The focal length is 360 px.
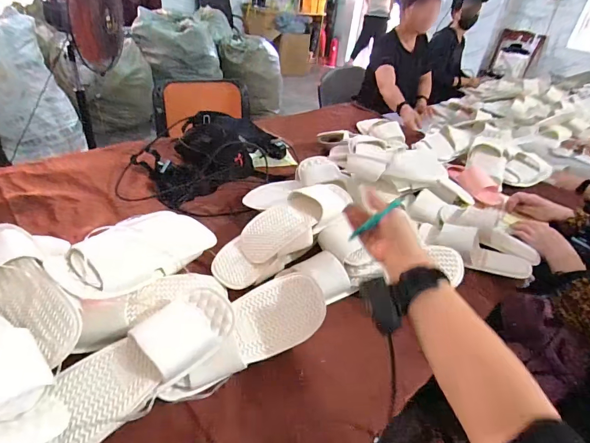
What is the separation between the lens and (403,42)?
1885 millimetres

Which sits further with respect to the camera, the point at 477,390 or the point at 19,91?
the point at 19,91

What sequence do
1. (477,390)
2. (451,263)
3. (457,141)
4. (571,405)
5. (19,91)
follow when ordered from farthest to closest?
(19,91)
(457,141)
(571,405)
(451,263)
(477,390)

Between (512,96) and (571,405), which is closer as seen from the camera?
(571,405)

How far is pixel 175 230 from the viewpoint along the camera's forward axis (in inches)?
24.28

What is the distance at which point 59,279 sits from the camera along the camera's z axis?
0.482m

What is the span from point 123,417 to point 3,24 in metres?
2.489

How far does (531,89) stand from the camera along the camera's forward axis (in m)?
1.788

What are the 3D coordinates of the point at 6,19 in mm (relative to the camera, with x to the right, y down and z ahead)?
(-1622, -1134, 2046)

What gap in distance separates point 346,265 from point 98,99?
2455 millimetres

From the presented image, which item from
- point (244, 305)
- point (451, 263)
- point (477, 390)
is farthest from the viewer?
point (451, 263)

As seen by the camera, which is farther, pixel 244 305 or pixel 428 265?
pixel 244 305

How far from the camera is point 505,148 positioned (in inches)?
46.64

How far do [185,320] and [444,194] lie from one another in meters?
0.722

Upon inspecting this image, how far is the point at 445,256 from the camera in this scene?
2.089ft

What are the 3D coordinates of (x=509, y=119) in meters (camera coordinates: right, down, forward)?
(1.029, -0.490, 1.750)

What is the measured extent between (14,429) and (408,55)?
2113 mm

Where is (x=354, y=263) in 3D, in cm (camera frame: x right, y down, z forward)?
(10.7, 7.6, 65.6)

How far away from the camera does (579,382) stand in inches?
29.78

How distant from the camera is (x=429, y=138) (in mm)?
1226

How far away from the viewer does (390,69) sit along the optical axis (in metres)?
1.802

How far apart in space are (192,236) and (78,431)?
0.318 metres

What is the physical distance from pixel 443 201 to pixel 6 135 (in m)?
2.486
